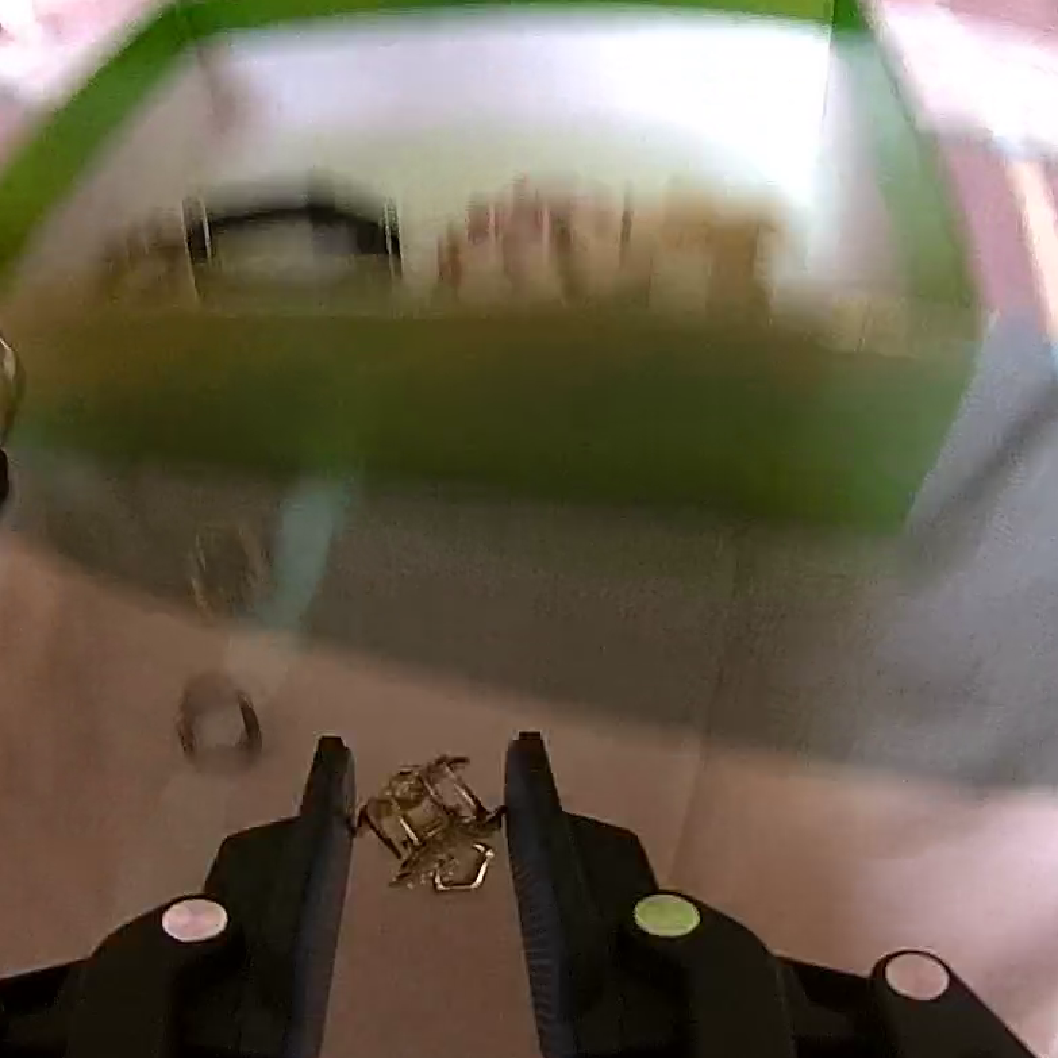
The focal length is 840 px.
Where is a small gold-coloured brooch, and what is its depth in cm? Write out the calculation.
Location: (431, 834)
Opposite edges: (389, 855), (483, 805)
Span in the image = √((483 - 389)² + (855 - 805)²) = 106 px
True span ≈ 1.7 cm
Depth = focal length × true span / span in the image = 840 × 1.7 / 106 = 13.5 cm
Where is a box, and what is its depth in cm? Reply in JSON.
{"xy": [472, 429], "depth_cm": 18.1}
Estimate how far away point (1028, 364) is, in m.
0.194
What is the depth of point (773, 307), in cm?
13.0
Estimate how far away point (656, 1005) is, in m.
0.069
